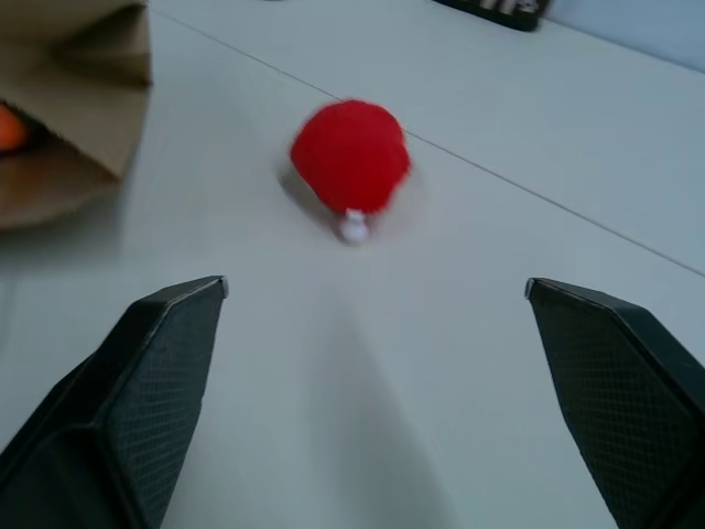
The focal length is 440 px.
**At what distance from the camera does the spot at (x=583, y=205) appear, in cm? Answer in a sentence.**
From the lens, the spot at (x=583, y=205) is about 27.3 cm away.

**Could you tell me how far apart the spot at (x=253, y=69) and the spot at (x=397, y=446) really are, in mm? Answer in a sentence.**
The segment joining the spot at (x=253, y=69) and the spot at (x=397, y=446) has a length of 281 mm.

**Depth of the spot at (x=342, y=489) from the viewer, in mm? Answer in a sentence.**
In camera coordinates, the spot at (x=342, y=489) has a depth of 139 mm.

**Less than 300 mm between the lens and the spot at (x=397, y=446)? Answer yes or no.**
Yes

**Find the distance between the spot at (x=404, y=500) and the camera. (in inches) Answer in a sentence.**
Relative to the camera, the spot at (x=404, y=500) sits at a depth of 5.4 in.

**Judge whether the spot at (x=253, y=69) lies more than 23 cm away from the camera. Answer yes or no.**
Yes

